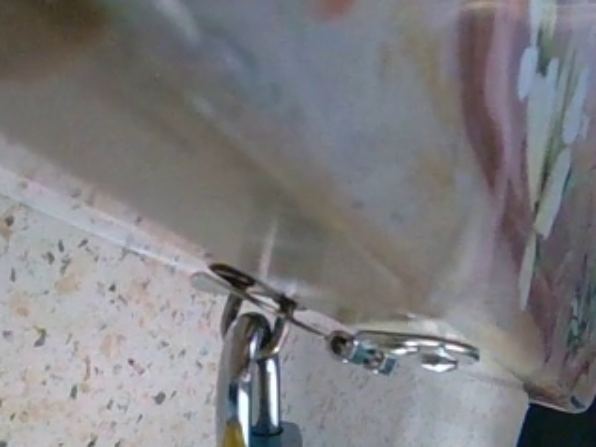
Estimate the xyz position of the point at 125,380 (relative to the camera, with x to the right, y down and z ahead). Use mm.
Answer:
(-39, 35, 161)

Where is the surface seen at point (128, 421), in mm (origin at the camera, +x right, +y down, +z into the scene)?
(-39, 46, 165)

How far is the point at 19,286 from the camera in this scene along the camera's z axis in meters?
0.129

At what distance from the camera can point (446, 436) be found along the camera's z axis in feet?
1.414

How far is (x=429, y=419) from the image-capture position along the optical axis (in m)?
0.390

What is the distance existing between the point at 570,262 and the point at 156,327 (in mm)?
91

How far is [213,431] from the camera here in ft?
0.654

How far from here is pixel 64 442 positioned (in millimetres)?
148

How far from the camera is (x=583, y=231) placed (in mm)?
128

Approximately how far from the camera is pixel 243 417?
0.293 feet

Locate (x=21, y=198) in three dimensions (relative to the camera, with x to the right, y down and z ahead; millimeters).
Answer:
(-48, -4, 124)

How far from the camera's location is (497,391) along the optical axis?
0.529 meters

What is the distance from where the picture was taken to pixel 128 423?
16.5 cm
